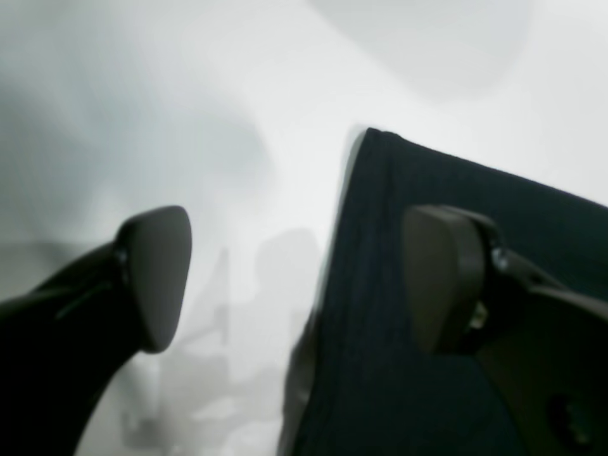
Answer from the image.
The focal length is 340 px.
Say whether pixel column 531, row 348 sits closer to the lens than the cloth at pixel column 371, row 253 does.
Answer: Yes
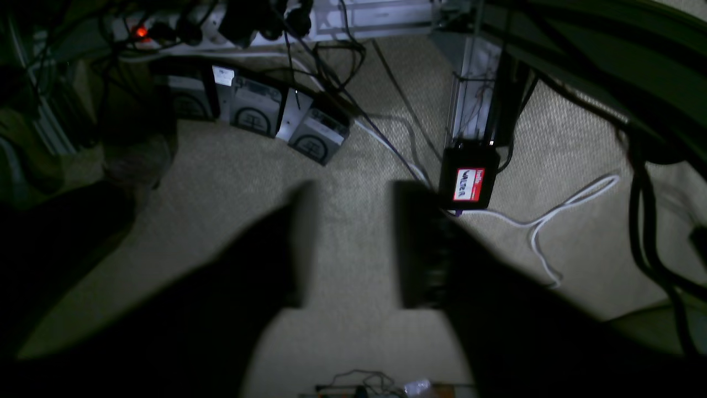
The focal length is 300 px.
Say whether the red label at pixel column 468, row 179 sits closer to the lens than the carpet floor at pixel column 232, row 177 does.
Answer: Yes
